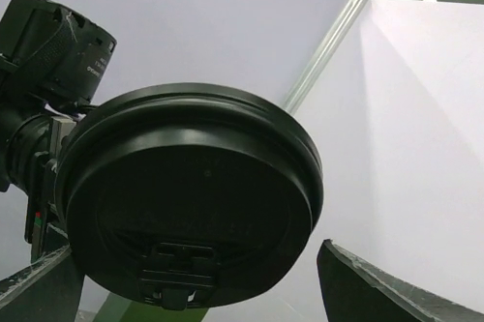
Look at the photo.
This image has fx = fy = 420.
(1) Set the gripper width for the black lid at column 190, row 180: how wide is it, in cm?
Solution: ~8.2 cm
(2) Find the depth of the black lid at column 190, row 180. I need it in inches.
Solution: ~4.7 in
